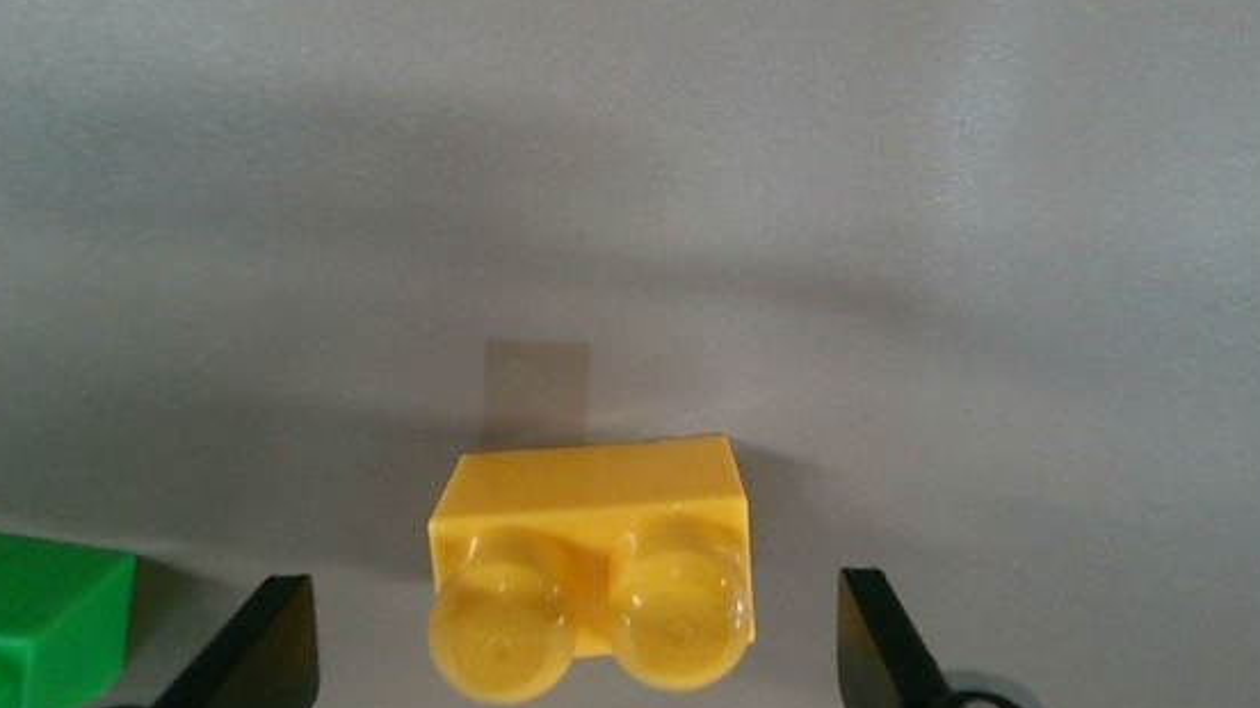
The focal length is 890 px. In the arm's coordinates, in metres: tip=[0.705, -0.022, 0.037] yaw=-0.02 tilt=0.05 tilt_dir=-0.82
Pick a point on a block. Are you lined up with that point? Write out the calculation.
Block: at (571, 551)
Going straight down, the gripper lands at: (584, 537)
Offset right in the picture ≈ -0.003 m
Offset up in the picture ≈ -0.002 m
Picture right, in the arm's axes = (cos(yaw), sin(yaw)) = (cos(-0.02), sin(-0.02)) = (1.000, -0.020)
Picture up, in the arm's axes = (-sin(yaw), cos(yaw)) = (0.020, 1.000)
Move = offset right * picture right + offset up * picture up = -0.003 * (1.000, -0.020) + (-0.002) * (0.020, 1.000) = (-0.003, -0.002) m
New position = tip + move = (0.705, -0.022) + (-0.003, -0.002) = (0.702, -0.024) m
Length of the move = sqrt((-0.003)^2 + (-0.002)^2) = 0.004 m
Lined up (within 0.02 m)? 0.004 < 0.02, so yes
